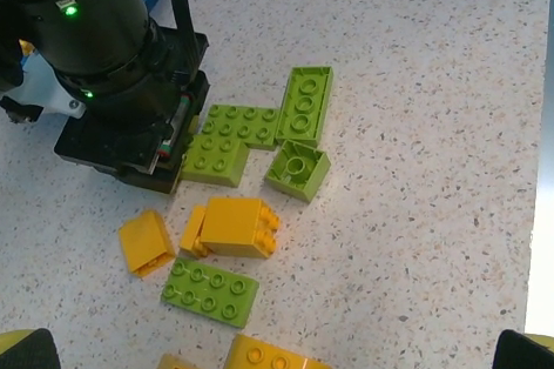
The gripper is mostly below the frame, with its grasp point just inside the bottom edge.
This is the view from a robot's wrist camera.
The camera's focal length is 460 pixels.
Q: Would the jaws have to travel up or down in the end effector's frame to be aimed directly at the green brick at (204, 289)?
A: Move down.
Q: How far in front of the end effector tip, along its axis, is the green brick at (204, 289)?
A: About 17.4 centimetres.
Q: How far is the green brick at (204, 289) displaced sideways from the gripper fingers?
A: Just about 4.7 centimetres to the left.
